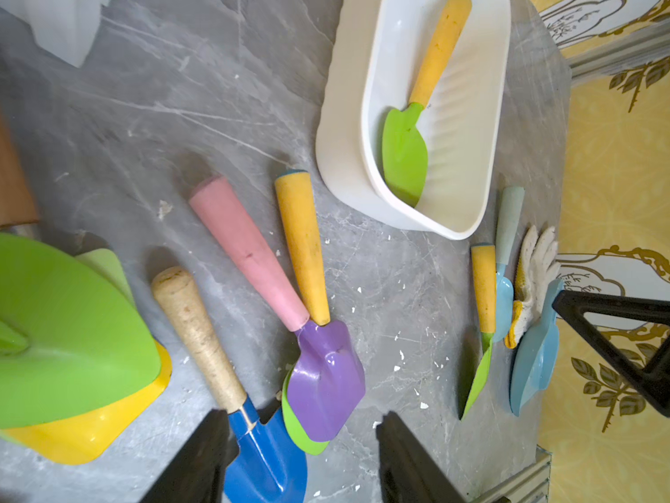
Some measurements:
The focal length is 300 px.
Robot, how far are your fingertips from the purple shovel near (325, 375) in cm?
Approximately 11.7 centimetres.
